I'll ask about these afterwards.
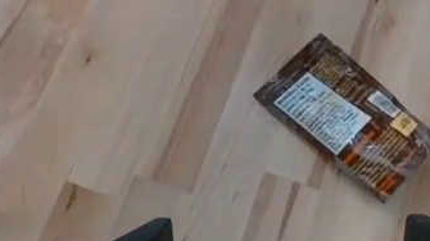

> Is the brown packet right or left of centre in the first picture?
Right
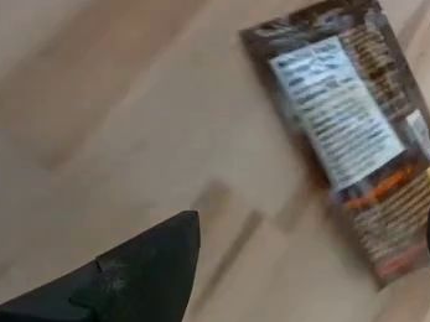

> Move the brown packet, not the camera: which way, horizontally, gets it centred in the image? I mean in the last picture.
Left
